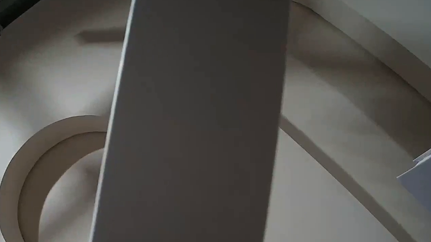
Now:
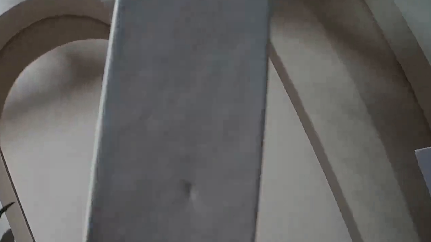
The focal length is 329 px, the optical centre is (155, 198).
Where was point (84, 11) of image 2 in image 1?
[87, 127]
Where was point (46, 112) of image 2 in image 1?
[78, 225]
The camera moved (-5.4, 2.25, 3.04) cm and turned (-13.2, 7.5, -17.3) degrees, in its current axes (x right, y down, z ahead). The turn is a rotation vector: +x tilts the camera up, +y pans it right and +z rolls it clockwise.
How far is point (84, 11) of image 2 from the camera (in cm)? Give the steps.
In image 1: (87, 127)
Lens distortion: too large to triangulate
Estimated depth ≈ 150.5 cm
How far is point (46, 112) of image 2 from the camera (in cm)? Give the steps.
In image 1: (78, 225)
Lens distortion: small
Without the rotation = (78, 225) rotated by (13.2, -7.5, 17.3) degrees = (37, 117)
Disparity in x = 37 - 46 = -9 px, too small to triangulate
Estimated depth ≈ 154.7 cm
